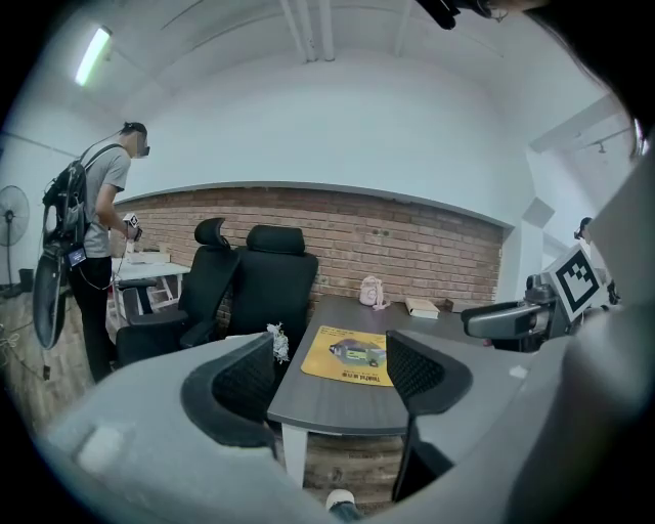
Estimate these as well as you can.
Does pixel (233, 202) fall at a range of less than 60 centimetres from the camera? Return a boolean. False
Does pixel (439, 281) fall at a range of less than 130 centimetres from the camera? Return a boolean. True
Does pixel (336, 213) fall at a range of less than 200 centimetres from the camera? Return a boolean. True
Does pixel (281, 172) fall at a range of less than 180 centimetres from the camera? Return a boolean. True
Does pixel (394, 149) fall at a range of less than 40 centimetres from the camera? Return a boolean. False
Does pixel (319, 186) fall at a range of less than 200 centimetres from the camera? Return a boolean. True
